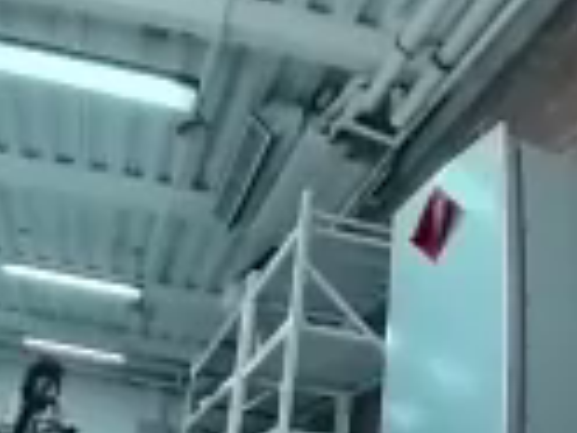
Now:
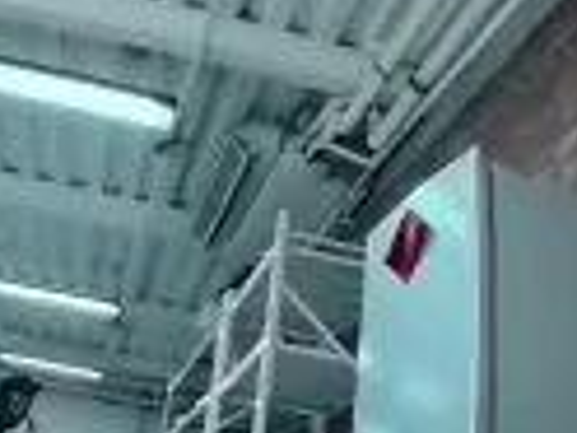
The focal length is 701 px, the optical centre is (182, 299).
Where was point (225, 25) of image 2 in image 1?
[245, 5]
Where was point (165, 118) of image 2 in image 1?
[186, 99]
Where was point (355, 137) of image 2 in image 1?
[378, 116]
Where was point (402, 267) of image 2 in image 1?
[429, 246]
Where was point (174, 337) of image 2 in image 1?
[197, 319]
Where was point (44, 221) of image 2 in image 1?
[66, 204]
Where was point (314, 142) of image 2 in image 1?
[336, 121]
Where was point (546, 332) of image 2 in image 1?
[576, 310]
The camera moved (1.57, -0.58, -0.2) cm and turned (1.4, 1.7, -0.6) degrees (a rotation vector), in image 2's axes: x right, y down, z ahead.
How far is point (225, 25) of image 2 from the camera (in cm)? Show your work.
Match in image 1: (245, 5)
Lens distortion: too large to triangulate
Estimated depth ≈ 296.1 cm
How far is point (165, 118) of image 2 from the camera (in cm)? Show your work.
Match in image 1: (186, 99)
Lens distortion: small
Without the rotation = (186, 99) rotated by (-1.4, -1.7, 0.6) degrees = (167, 117)
Disparity in x = 167 − 165 = 2 px, too small to triangulate
Estimated depth ≈ 310.4 cm
